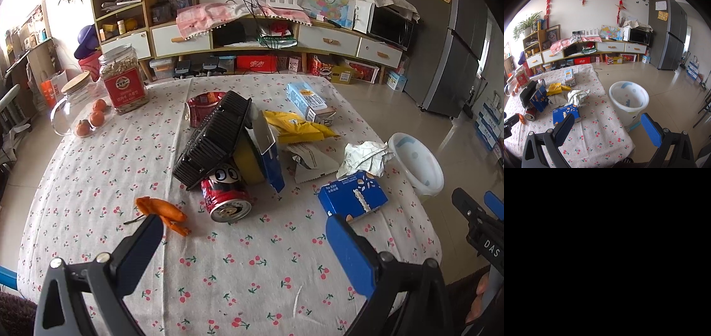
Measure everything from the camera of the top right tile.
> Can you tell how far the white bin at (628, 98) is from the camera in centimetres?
47.1 centimeters
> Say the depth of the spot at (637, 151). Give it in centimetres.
38.7 centimeters
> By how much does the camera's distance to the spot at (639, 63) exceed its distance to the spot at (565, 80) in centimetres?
113.2 centimeters
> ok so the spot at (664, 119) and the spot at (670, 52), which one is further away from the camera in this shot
the spot at (670, 52)
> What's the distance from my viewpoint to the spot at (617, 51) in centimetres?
123.7 centimeters
